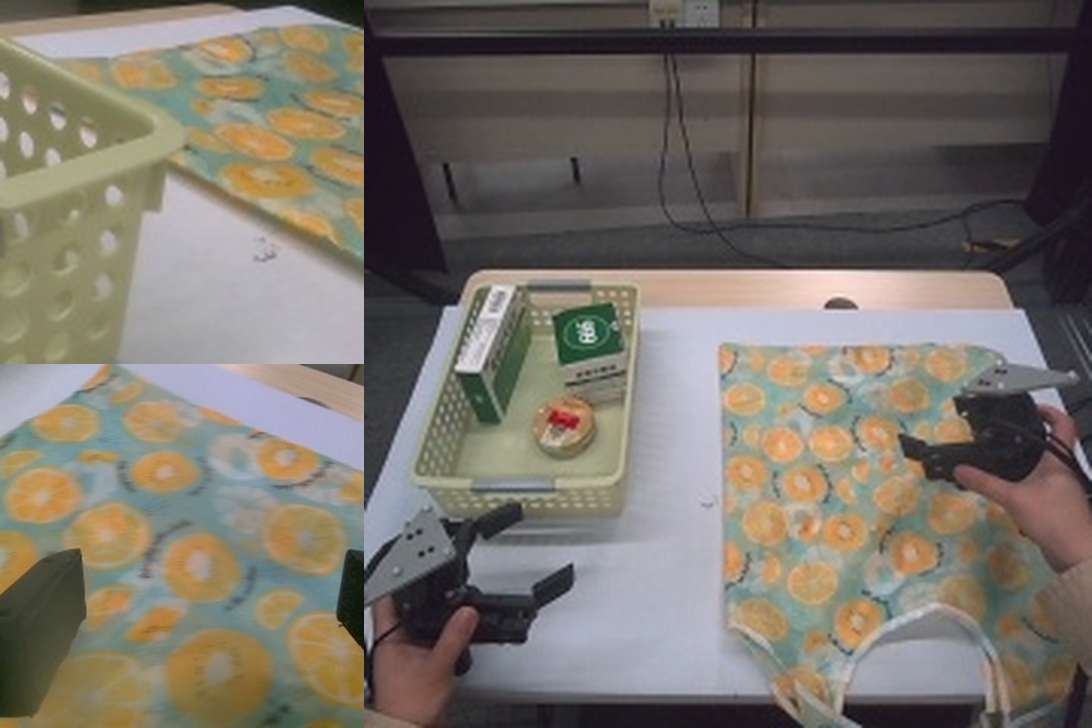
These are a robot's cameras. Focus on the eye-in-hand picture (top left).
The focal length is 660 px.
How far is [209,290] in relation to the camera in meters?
0.253

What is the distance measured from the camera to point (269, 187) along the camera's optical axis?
1.080 feet

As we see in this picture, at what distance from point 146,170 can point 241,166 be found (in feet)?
0.587

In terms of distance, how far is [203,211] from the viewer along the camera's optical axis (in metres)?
0.305

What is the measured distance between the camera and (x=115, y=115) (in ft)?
0.623

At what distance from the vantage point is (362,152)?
0.388 metres

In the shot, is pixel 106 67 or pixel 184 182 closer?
pixel 184 182

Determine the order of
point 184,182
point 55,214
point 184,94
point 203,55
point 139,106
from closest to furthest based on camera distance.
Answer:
point 55,214
point 139,106
point 184,182
point 184,94
point 203,55

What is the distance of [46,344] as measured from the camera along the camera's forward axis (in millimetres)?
178

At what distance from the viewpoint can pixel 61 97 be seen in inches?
8.09

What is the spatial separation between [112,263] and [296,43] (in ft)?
1.371

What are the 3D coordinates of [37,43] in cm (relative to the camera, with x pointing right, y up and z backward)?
(-11.0, 10.5, -51.1)

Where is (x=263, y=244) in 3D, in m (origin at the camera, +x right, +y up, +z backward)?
(0.036, -0.028, -0.285)

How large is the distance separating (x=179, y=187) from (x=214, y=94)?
0.133 metres

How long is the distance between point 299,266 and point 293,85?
0.733ft

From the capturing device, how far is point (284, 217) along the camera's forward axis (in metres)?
0.303

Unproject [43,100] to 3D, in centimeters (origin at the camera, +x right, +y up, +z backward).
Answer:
(-4.4, 2.6, -21.2)

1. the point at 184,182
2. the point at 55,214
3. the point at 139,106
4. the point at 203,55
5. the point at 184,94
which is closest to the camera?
the point at 55,214

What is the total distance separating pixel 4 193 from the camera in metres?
0.134

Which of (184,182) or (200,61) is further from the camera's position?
(200,61)

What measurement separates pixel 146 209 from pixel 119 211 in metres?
0.013

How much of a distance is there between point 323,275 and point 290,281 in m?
0.017

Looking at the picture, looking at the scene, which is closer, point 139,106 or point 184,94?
point 139,106
